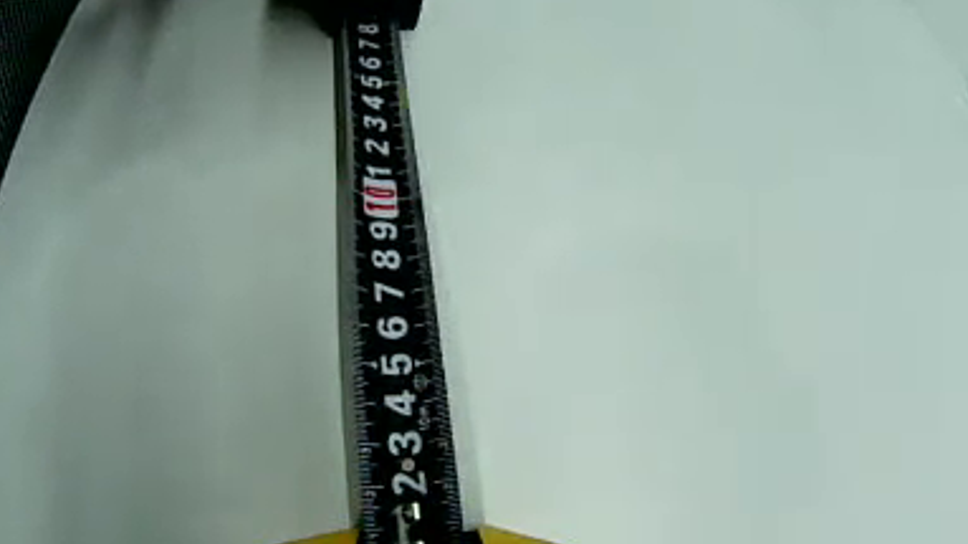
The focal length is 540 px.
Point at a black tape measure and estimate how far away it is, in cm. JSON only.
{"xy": [410, 527], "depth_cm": 10.5}
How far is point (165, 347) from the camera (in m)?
0.148
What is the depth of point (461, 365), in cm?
14.5
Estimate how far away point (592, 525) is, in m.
0.126
